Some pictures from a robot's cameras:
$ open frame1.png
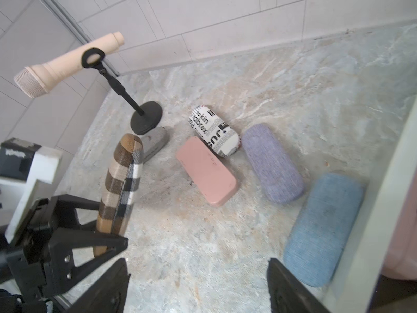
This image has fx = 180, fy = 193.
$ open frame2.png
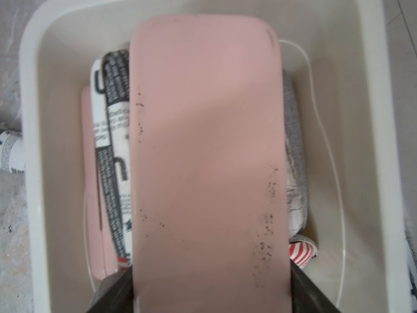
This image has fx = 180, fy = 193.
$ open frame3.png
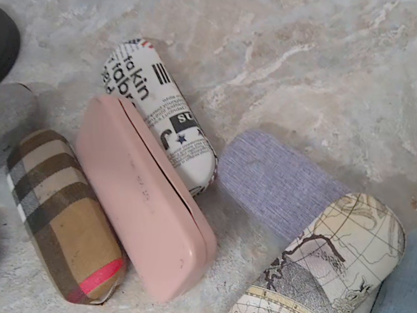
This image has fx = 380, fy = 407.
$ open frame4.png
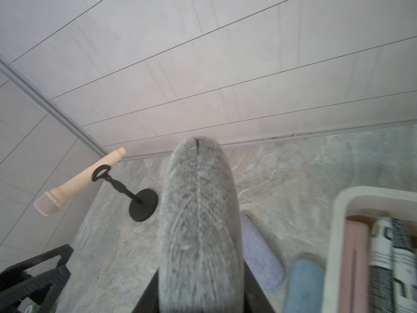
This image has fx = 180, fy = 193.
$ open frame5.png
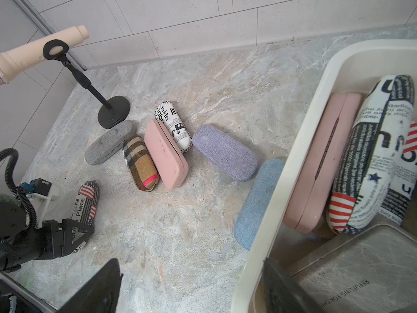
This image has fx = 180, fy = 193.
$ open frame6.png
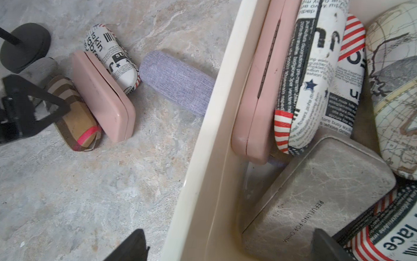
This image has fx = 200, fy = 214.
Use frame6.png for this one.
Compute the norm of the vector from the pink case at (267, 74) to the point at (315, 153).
7.4 centimetres
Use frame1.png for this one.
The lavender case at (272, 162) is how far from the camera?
33.0 centimetres
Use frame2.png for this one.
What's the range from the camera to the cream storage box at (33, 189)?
11.7 centimetres
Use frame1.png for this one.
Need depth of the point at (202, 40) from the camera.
54.6 centimetres
